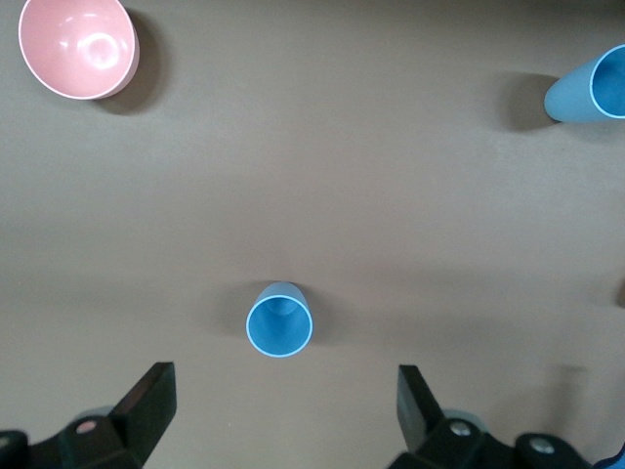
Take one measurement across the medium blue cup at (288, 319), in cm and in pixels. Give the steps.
Physical span ≈ 8.1 cm
Edges: (247, 319), (312, 319)
Apparent span = 312 − 247 = 65 px
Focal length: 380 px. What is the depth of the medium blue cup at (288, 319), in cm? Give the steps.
Depth = focal length × physical span ÷ apparent span = 380 × 8.1 ÷ 65 = 47.4 cm
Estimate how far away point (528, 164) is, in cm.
52.5
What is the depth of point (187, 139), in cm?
51.4
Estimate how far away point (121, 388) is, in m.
0.573
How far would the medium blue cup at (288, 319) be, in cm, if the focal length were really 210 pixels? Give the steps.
Depth = focal length × physical span ÷ apparent span = 210 × 8.1 ÷ 65 = 26.2 cm
